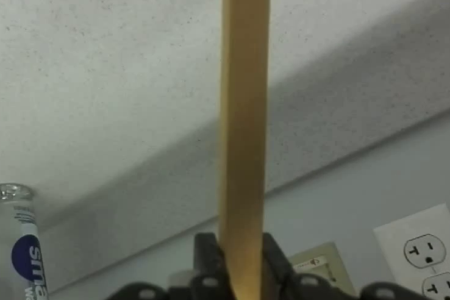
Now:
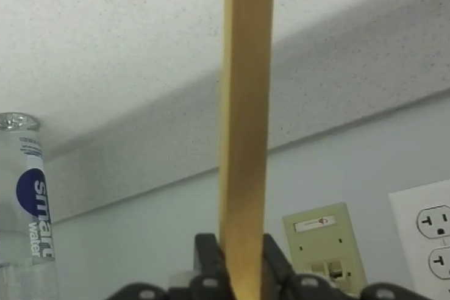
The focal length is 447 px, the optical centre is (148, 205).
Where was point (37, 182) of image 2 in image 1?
[32, 248]
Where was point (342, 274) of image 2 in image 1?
out of view
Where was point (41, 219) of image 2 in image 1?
[36, 283]
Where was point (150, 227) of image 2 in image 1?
hidden
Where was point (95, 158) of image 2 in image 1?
[88, 223]
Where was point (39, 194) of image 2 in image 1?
[34, 259]
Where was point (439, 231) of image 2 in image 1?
[428, 259]
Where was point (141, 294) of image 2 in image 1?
on the gripper
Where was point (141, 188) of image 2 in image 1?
[135, 248]
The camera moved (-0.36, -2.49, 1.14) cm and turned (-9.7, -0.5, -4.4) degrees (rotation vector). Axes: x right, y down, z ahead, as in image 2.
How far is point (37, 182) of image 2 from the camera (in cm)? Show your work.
Match in image 1: (32, 248)
Lens distortion: small
Corrected for the turn = (32, 248) rotated by (9.7, 0.5, 4.4) degrees = (36, 163)
Disparity in y = 163 − 182 = -19 px
Pixels from centre = 163 − 205 = -42 px
Depth = (focal length × move down − pixels from centre × move ahead) / disparity = (447 × (-2.49) − (-42) × 1.14) / (-19) = (-1113.03 − (-47.88)) / (-19) = -1065.15 / (-19) = 56.1 cm
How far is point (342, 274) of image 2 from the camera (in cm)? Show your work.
Match in image 1: out of view, so can't triangulate
Depth by eye ≈ 47.8 cm
